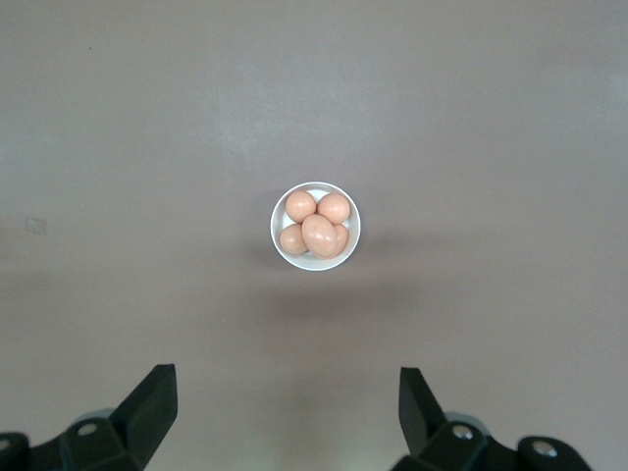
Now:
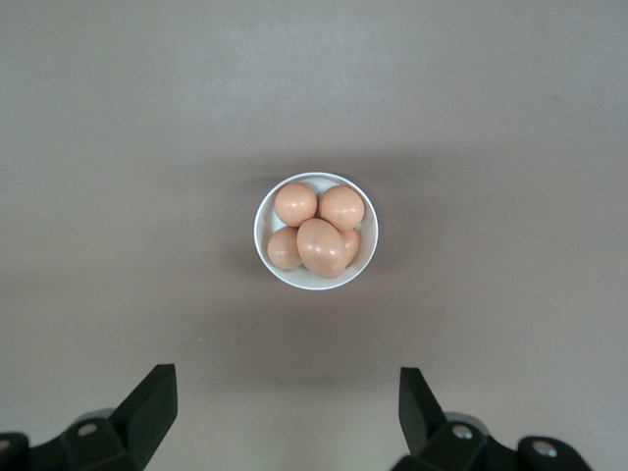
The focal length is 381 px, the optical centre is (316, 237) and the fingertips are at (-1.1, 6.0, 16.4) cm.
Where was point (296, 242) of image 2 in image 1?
[301, 233]
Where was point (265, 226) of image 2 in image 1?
[278, 224]
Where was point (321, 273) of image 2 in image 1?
[320, 252]
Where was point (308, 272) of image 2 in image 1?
[311, 255]
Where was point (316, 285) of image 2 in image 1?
[317, 265]
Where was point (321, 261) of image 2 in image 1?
[320, 244]
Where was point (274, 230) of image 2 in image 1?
[284, 226]
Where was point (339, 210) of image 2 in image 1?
[332, 208]
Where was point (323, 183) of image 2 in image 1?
[320, 192]
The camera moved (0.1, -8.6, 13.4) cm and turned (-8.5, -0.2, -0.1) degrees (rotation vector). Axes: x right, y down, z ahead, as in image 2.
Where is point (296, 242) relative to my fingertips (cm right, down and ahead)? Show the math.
In image 1: (301, 233)
Lens distortion: small
Corrected for the turn = (301, 233) rotated by (8.5, 0.2, 0.1) degrees = (302, 176)
Shift in y = 176 - 242 = -66 px
Pixels from centre = 176 - 237 = -61 px
Depth = (focal length * move down - pixels from centre * move ahead) / shift = (381 * (-8.6) - (-61) * 13.4) / (-66) = (-3276.6 - (-817.4)) / (-66) = -2459.2 / (-66) = 37.3 cm
Right of the camera = (x - centre x) * depth / focal length = (296 - 316) * 37.3 / 381 = -2.0 cm
Down from the camera = (y - centre y) * depth / focal length = (242 - 237) * 37.3 / 381 = 0.5 cm
From the fingertips = (right, down, depth) - fingertips = (-2.0, 0.5, 37.3) - (-1.1, 6.0, 16.4) = (-0.9, -5.5, 20.9) cm
Between the fingers? no
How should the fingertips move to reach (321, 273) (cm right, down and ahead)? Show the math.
In image 1: (320, 252)
Lens distortion: small
Corrected for the turn = (320, 252) rotated by (8.5, 0.2, 0.1) degrees = (321, 195)
Shift in y = 195 - 273 = -78 px
Pixels from centre = 195 - 237 = -42 px
Depth = (focal length * move down - pixels from centre * move ahead) / shift = (381 * (-8.6) - (-42) * 13.4) / (-78) = (-3276.6 - (-562.8)) / (-78) = -2713.8 / (-78) = 34.8 cm
Right of the camera = (x - centre x) * depth / focal length = (321 - 316) * 34.8 / 381 = 0.5 cm
Down from the camera = (y - centre y) * depth / focal length = (273 - 237) * 34.8 / 381 = 3.3 cm
From the fingertips = (right, down, depth) - fingertips = (0.5, 3.3, 34.8) - (-1.1, 6.0, 16.4) = (1.6, -2.7, 18.4) cm
Between the fingers? no
